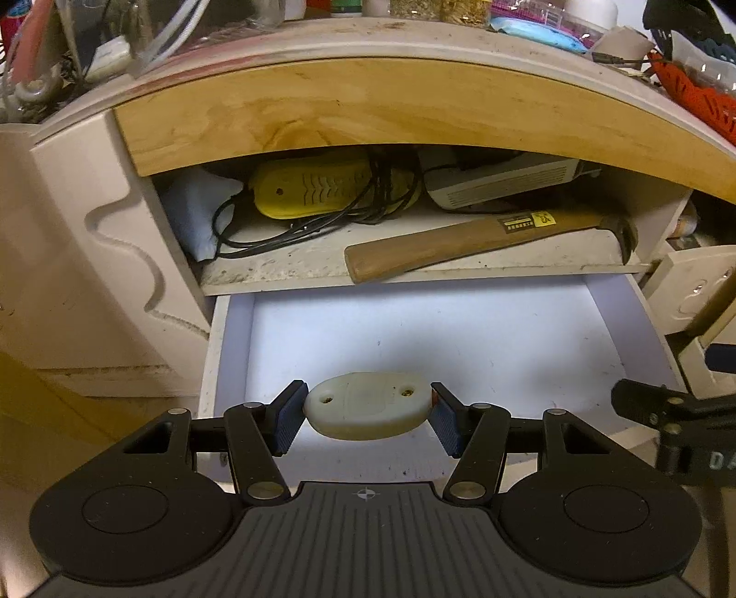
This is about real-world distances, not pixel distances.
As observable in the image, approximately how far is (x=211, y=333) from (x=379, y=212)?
0.561 feet

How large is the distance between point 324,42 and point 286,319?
0.868 ft

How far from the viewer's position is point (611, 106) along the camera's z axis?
0.137m

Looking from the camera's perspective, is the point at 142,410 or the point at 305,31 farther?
the point at 142,410

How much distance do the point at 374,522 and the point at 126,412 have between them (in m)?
0.491

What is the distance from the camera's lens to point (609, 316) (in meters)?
0.330

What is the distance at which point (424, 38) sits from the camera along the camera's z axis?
14.0cm

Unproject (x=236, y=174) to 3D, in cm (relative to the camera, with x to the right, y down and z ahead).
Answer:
(-10.6, -11.1, 25.4)

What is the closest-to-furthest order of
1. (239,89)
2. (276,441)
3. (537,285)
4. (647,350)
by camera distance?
(276,441)
(239,89)
(647,350)
(537,285)

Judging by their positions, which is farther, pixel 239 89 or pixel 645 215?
pixel 645 215

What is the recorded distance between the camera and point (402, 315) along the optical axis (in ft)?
1.143

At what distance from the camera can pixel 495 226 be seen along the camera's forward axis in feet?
0.880

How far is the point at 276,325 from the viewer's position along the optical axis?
33.9 cm

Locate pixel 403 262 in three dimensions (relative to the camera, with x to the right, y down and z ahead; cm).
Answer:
(2.8, -3.4, 25.1)

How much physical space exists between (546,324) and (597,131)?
23.3cm

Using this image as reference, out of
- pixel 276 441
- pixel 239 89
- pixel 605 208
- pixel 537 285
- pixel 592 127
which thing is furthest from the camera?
pixel 537 285

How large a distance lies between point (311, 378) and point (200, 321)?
0.366 ft

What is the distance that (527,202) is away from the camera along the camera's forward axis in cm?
31.8

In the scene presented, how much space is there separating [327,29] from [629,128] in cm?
20.7

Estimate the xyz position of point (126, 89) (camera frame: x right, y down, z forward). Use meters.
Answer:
(-0.122, -0.112, 0.115)

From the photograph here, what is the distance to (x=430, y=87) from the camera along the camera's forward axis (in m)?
0.139

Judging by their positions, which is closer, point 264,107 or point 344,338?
point 264,107

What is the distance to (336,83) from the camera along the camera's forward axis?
0.444ft
